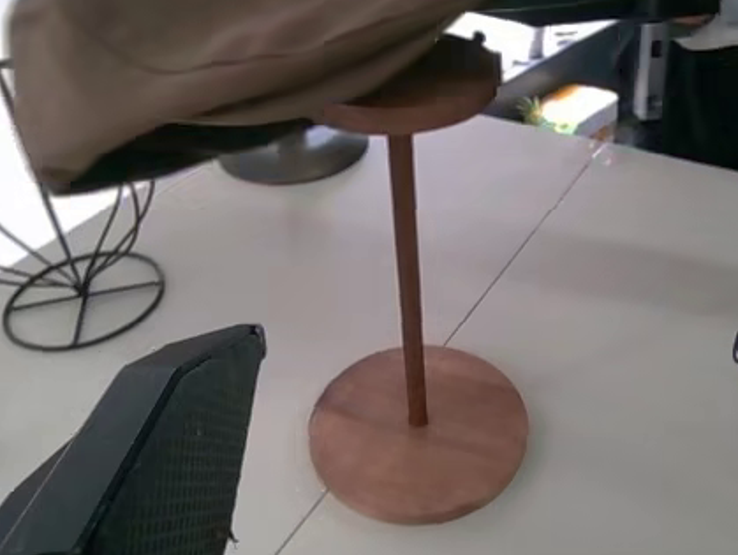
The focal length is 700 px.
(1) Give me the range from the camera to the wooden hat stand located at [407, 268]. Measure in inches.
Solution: 14.0 inches
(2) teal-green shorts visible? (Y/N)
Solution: N
